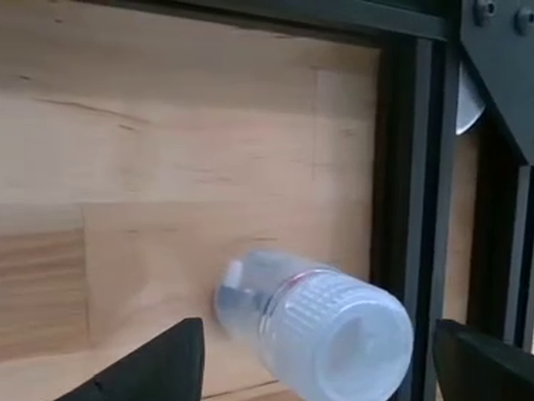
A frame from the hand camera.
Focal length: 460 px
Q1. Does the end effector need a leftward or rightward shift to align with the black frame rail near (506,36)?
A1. My answer: right.

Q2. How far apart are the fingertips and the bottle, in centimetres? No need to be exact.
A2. approx 1 centimetre

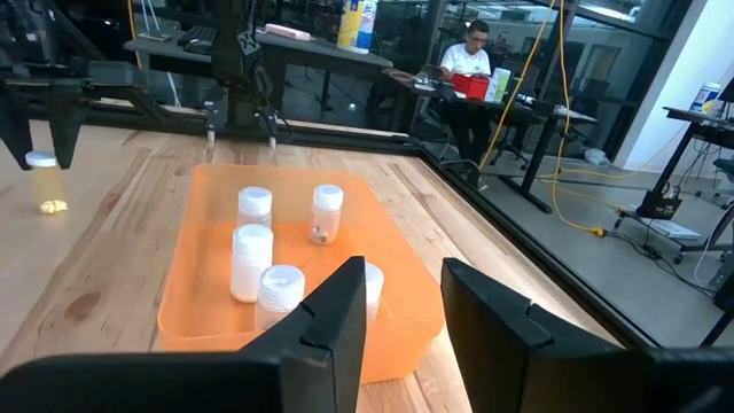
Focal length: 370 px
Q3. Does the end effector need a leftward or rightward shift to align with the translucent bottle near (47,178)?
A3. My answer: left.

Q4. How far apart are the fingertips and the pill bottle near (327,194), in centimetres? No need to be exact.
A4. approx 30 centimetres

